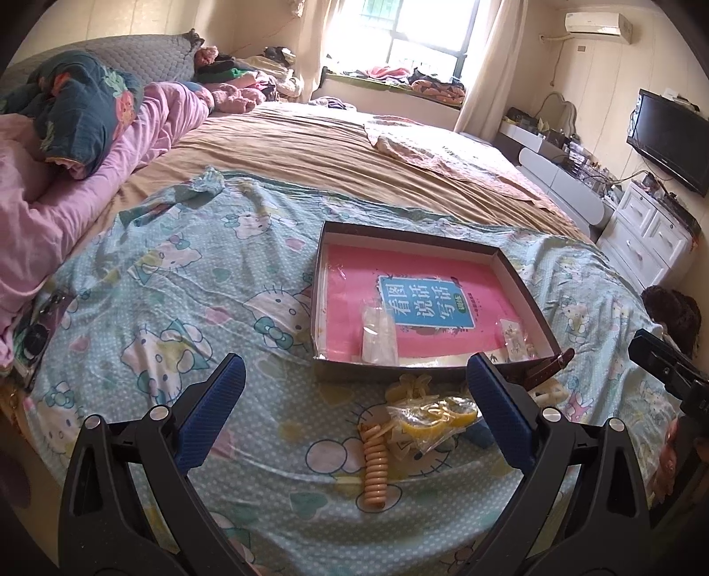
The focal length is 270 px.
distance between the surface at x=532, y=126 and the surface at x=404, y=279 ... 2.93 meters
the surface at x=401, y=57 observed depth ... 2.41 meters
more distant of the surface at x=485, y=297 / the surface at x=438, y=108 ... the surface at x=438, y=108
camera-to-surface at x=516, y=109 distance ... 2.08 meters
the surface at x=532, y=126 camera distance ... 2.04 meters
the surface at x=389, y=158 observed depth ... 0.77 meters
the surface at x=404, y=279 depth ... 0.37 meters
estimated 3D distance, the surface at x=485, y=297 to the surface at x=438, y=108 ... 2.73 meters
